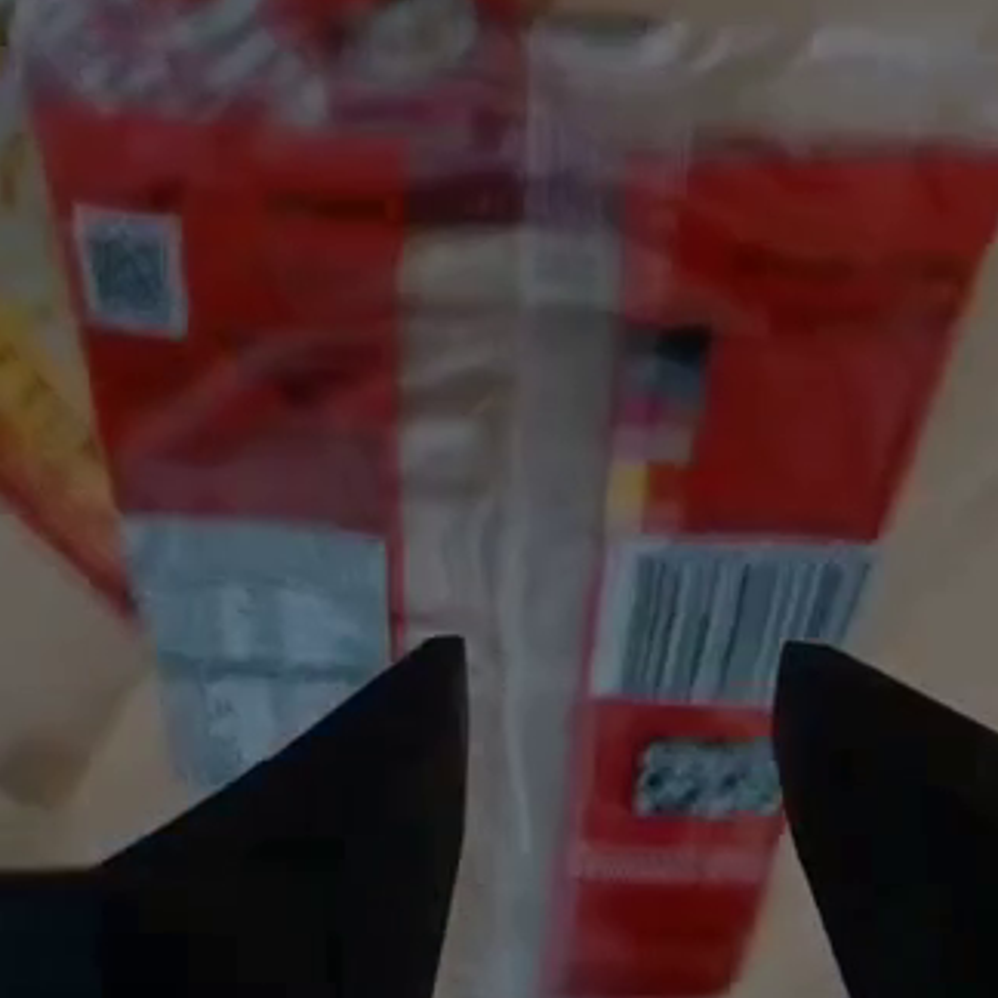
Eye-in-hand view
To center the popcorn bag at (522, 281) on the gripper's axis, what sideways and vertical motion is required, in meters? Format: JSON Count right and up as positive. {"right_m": -0.012, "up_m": 0.043}
